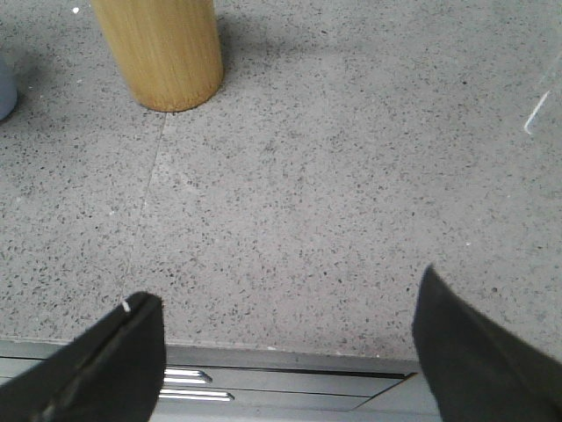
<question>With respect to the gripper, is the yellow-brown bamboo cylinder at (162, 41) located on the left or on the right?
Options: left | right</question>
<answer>left</answer>
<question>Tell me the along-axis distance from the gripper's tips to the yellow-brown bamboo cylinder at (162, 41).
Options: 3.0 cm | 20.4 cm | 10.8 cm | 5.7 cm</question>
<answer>20.4 cm</answer>
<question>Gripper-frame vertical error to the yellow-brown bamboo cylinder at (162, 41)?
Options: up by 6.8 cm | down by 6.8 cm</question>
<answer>up by 6.8 cm</answer>
